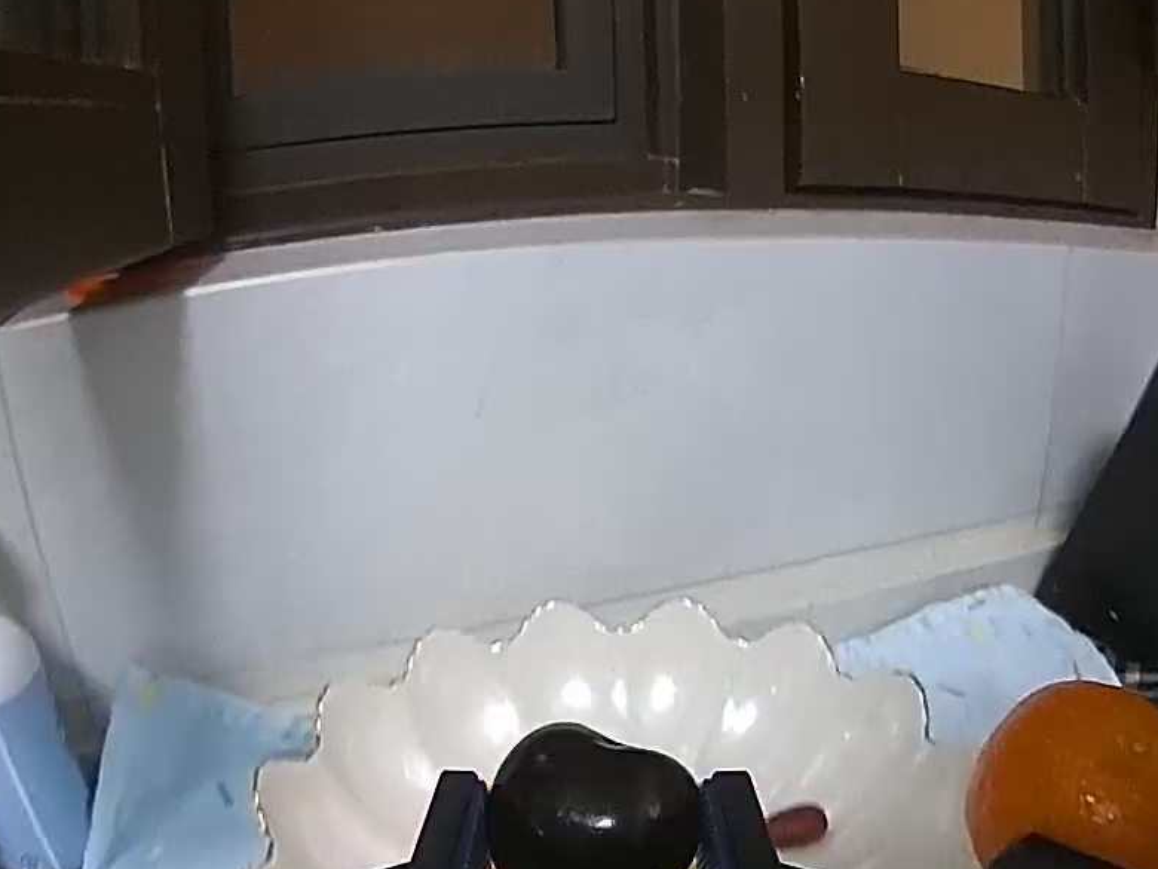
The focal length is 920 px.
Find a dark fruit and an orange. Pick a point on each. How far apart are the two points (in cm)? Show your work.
Dark fruit: pixel (590, 825), depth ≈ 11.2 cm
Orange: pixel (1093, 771), depth ≈ 12.9 cm
Offset across the image ≈ 8.1 cm
Depth offset = 12.9 − 11.2 = 1.7 cm
Total distance = √(offset across the image² + depth offset²) = √(8.1² + 1.7²) = 8.3 cm
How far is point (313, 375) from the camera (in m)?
0.383
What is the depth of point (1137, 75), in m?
0.541
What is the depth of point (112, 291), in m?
0.349
